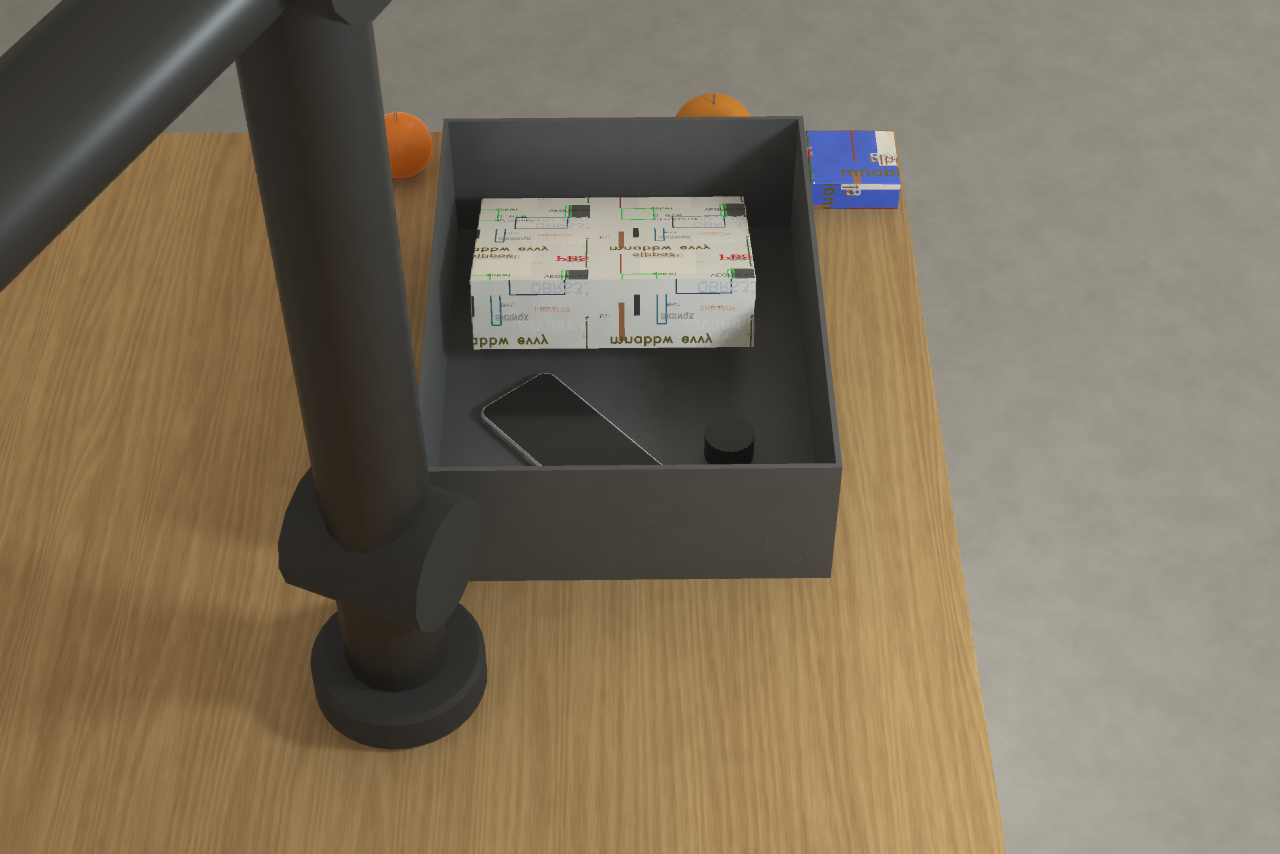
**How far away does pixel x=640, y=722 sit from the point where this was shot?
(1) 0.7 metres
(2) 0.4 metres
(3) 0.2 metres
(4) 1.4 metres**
(4)

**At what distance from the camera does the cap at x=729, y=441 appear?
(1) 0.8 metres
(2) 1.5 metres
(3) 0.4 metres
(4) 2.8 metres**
(2)

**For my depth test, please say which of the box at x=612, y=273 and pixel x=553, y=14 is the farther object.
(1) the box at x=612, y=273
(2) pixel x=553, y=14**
(2)

